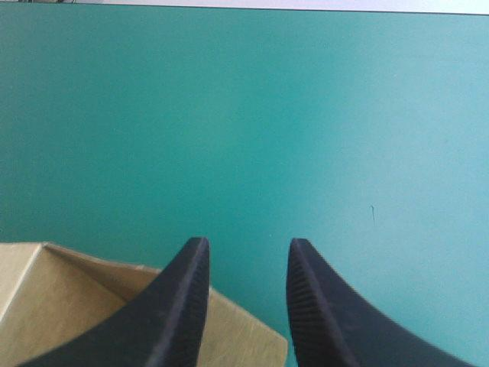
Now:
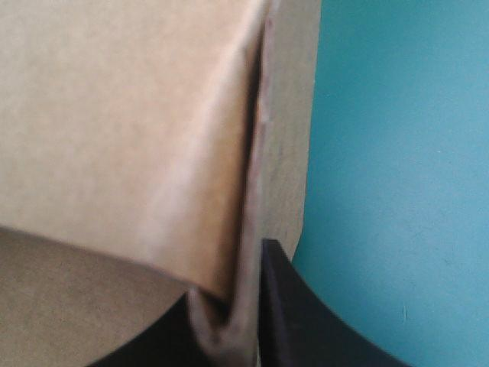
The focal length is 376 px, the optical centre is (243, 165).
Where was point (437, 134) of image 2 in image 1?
[263, 221]
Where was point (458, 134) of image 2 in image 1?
[275, 218]
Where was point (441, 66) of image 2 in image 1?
[260, 173]
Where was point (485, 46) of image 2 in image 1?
[283, 155]
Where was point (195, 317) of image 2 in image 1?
on the gripper
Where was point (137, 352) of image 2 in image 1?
on the gripper
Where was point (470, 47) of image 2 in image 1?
[274, 158]
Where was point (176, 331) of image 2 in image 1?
on the gripper
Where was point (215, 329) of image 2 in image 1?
on the gripper
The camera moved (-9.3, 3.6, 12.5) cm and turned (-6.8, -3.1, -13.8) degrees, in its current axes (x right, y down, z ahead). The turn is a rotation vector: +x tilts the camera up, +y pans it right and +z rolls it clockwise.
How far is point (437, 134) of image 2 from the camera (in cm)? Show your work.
Same point in image 1: (263, 221)
Lens distortion: small
Corrected for the turn = (263, 221) rotated by (6.8, 3.1, 13.8) degrees = (274, 182)
Shift in x = 274 - 437 = -163 px
Pixels from centre = 274 - 243 = 31 px
Depth = (focal length · move right - pixels from centre · move ahead) / shift = (376 · (-9.3) - 31 · 12.5) / (-163) = (-3496.8 - 387.5) / (-163) = -3884.3 / (-163) = 23.8 cm
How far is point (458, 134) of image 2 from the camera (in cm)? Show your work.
Same point in image 1: (275, 218)
Lens distortion: small
Corrected for the turn = (275, 218) rotated by (6.8, 3.1, 13.8) degrees = (287, 182)
Shift in x = 287 - 458 = -171 px
Pixels from centre = 287 - 243 = 44 px
Depth = (focal length · move right - pixels from centre · move ahead) / shift = (376 · (-9.3) - 44 · 12.5) / (-171) = (-3496.8 - 550) / (-171) = -4046.8 / (-171) = 23.7 cm
